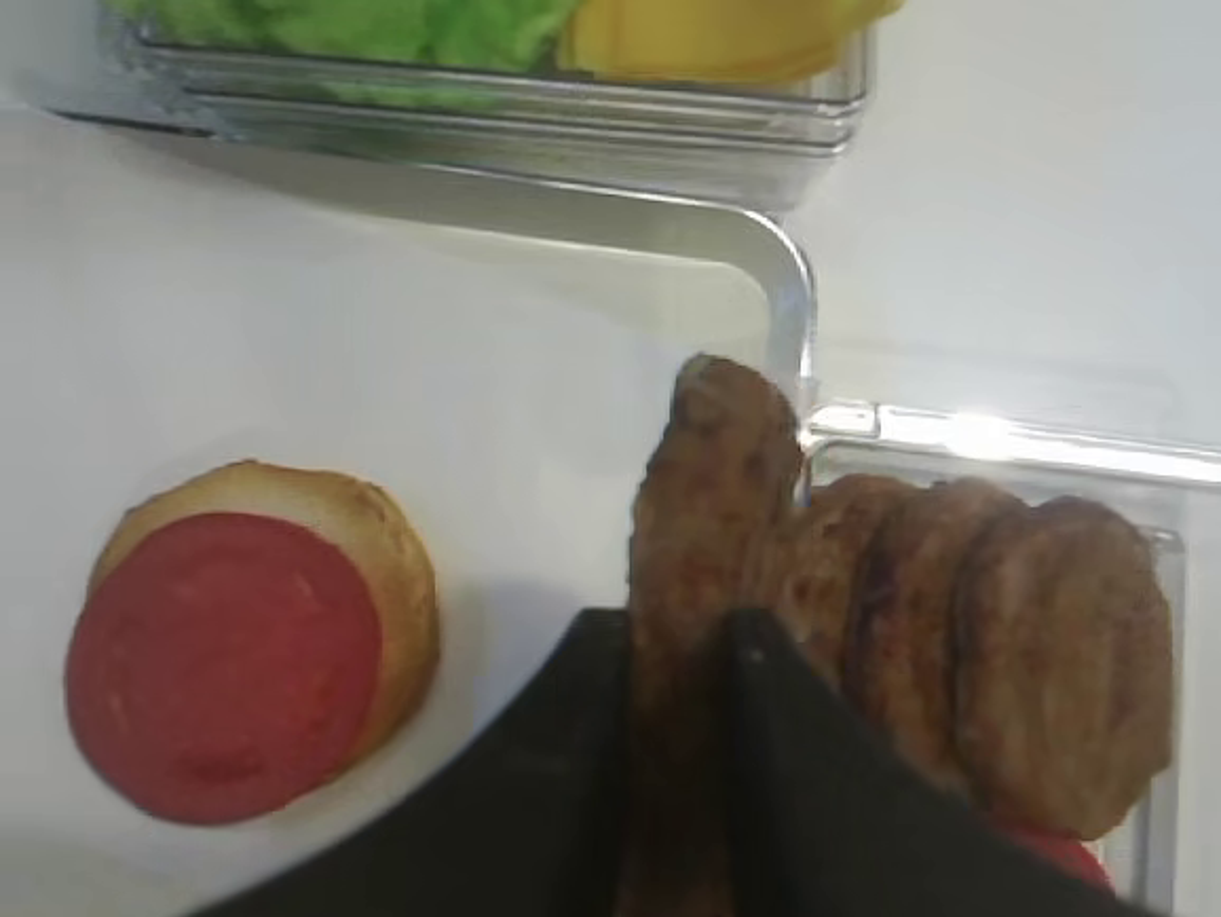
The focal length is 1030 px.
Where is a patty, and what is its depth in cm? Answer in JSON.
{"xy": [1063, 685], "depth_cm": 25.6}
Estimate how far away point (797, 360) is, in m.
0.314
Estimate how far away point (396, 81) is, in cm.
27.2
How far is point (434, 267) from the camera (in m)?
0.319
